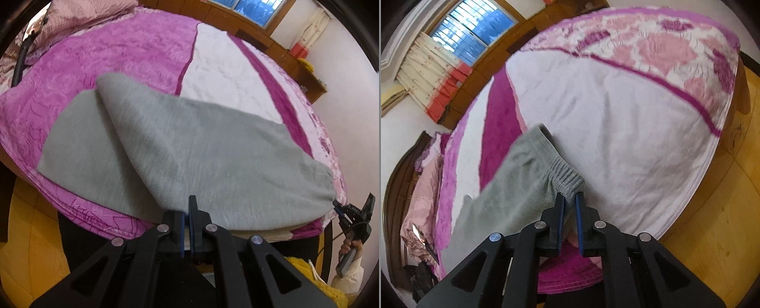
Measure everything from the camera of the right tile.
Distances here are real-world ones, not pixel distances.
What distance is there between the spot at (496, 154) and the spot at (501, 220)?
~0.167 m

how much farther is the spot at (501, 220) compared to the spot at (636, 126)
About 0.039 m further away.

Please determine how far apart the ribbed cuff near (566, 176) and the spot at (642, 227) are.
Best guess: 0.092 m.

